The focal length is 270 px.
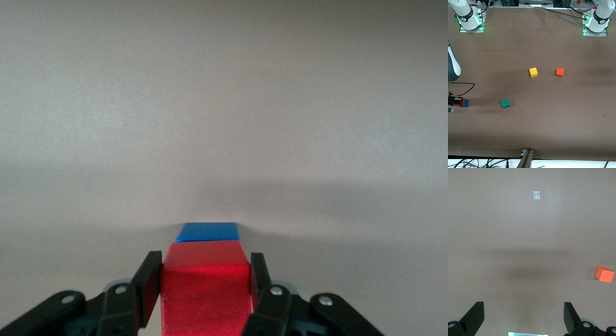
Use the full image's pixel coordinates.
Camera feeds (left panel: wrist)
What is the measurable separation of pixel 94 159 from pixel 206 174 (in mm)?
101

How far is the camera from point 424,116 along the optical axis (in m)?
0.244

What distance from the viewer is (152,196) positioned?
0.243 meters

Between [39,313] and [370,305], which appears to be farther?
[370,305]

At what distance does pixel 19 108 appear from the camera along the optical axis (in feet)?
0.779

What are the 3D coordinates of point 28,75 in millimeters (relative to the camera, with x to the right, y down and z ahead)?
(-174, -82, 236)

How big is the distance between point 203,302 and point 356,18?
26.0 cm

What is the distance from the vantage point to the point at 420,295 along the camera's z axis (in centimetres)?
25.1

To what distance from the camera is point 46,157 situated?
0.786 ft

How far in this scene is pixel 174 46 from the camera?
0.237 metres

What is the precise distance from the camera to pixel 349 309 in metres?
0.102

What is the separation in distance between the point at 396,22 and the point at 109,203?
0.994ft

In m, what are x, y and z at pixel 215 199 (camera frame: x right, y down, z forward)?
(-0.009, 0.027, 0.244)

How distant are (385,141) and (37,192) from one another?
0.317 metres

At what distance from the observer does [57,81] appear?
0.237 meters

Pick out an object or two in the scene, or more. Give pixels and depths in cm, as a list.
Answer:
- red block (206,294): 14.8 cm
- blue cube (208,232): 22.2 cm

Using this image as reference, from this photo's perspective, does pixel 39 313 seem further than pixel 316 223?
No
